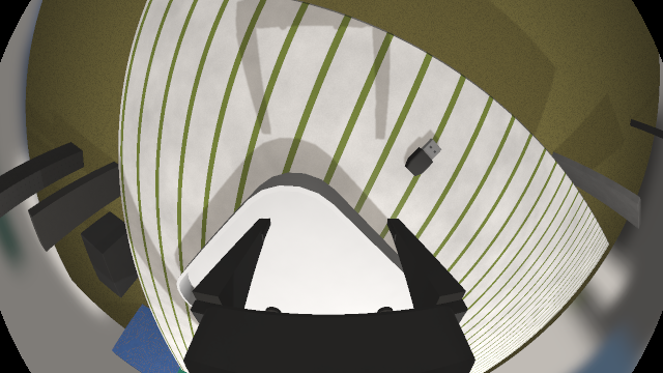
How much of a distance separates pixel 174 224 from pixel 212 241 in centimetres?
7.7

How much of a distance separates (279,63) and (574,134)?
1.76 metres

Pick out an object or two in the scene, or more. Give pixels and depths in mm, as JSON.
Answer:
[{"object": "plug", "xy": [423, 158], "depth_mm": 159}, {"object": "tray", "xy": [308, 253], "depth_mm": 204}]

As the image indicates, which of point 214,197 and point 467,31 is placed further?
point 467,31

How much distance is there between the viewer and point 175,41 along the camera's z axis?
5.14 inches

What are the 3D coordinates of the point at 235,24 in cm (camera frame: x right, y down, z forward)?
(-7.5, -12.8, 12.9)

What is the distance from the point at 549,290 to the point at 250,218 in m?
0.56

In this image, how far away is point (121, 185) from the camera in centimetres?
18.8

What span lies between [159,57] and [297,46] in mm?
137

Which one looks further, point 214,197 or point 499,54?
point 499,54

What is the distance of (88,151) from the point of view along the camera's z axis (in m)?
0.91

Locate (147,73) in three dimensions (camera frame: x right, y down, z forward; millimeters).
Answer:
(-178, -110, 140)

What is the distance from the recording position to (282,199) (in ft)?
0.60

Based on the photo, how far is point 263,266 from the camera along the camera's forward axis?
0.704 ft

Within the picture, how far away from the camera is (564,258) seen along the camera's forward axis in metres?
0.22

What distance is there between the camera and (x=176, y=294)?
0.855 feet

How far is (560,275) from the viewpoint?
240mm

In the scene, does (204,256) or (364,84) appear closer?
(364,84)
